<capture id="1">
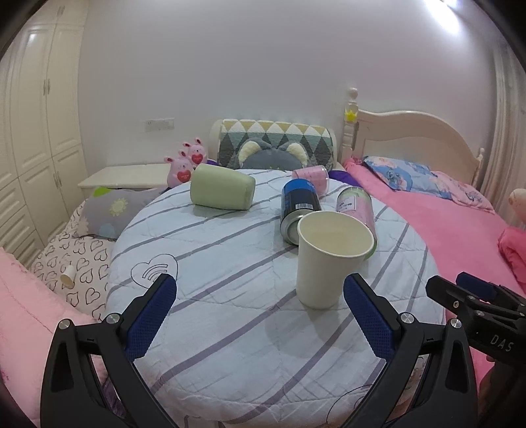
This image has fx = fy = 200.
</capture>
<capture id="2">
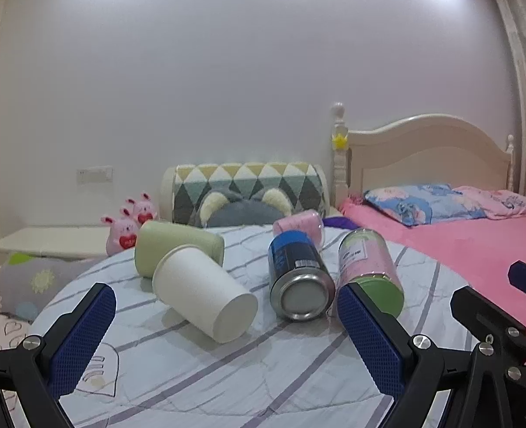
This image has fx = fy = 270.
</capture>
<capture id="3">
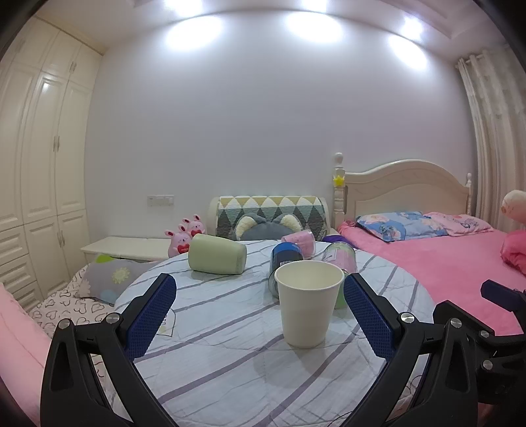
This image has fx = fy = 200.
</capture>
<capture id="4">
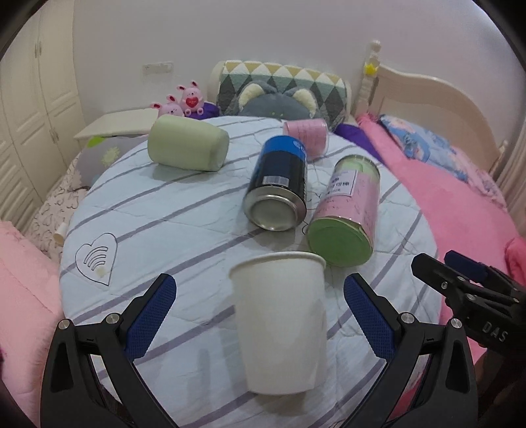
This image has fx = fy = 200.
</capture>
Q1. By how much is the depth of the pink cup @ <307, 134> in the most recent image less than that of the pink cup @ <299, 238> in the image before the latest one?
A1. 15.7 centimeters

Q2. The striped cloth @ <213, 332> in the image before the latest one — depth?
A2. 21.5 centimeters

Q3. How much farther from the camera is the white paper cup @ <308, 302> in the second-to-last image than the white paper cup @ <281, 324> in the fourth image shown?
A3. 6.5 centimeters

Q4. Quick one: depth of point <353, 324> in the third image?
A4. 21.4 centimeters

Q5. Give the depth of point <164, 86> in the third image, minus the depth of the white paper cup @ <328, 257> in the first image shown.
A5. 107.7 centimeters

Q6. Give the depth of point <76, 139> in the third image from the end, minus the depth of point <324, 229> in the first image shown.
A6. 95.4 centimeters

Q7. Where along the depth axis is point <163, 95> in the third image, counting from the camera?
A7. 124.0 centimeters

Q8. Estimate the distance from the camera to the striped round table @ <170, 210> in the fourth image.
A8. 22.5 centimeters

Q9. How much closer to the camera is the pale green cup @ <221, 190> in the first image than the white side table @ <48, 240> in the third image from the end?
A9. 74.1 centimeters

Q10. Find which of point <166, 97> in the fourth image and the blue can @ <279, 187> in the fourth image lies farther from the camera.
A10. point <166, 97> in the fourth image

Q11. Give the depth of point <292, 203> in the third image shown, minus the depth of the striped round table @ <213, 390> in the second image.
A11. 107.9 centimeters

